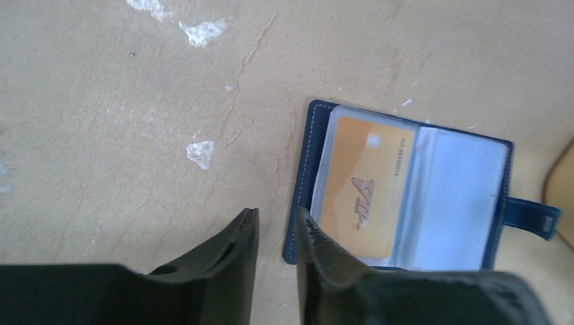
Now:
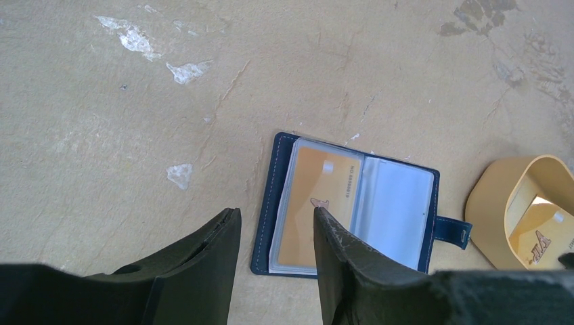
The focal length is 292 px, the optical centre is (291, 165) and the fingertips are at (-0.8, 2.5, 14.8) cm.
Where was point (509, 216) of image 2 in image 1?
out of view
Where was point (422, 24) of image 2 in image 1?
out of view
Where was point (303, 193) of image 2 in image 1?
[343, 172]
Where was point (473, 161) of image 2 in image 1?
[559, 128]
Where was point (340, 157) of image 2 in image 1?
[388, 128]
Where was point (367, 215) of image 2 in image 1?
[421, 197]
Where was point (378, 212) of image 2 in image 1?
[434, 194]
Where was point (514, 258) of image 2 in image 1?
out of view
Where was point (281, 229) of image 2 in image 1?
[317, 214]
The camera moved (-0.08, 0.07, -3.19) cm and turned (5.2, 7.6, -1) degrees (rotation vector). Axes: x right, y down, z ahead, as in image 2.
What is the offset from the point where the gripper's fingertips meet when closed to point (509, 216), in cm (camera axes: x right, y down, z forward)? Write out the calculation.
Same point in image 1: out of view, so can't triangulate
Depth ≈ 28.0 cm
Right of the camera ≈ 21.2 cm
Down from the camera ≈ 5.0 cm
From the fingertips = (right, down, depth) − fingertips = (21.2, 5.0, 28.0) − (-0.8, 2.5, 14.8) = (22.0, 2.5, 13.2) cm
Would closing now pinch that exact spot? no
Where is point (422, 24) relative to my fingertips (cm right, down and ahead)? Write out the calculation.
Same point in image 1: out of view, so can't triangulate
Depth ≈ 26.5 cm
Right of the camera ≈ 12.0 cm
Down from the camera ≈ -13.0 cm
From the fingertips = (right, down, depth) − fingertips = (12.0, -13.0, 26.5) − (-0.8, 2.5, 14.8) = (12.8, -15.5, 11.7) cm
Would closing now pinch that exact spot? no
